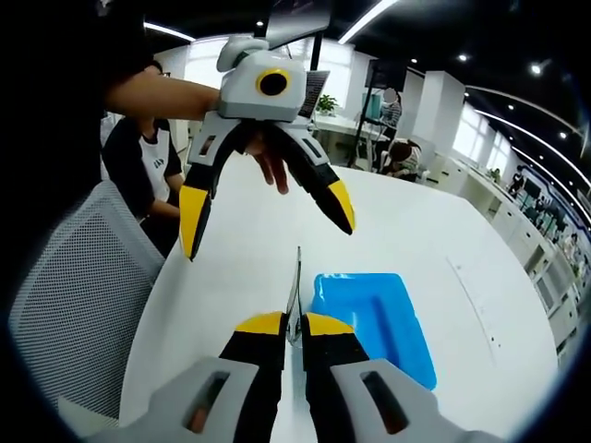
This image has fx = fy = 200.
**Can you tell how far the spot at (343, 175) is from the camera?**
That's 62.6 centimetres.

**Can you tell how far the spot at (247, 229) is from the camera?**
That's 34.7 centimetres.

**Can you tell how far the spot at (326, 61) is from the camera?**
That's 294.1 centimetres.

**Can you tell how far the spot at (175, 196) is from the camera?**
That's 74.2 centimetres.

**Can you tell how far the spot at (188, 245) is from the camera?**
That's 12.2 centimetres.

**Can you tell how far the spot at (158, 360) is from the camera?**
That's 14.0 centimetres.

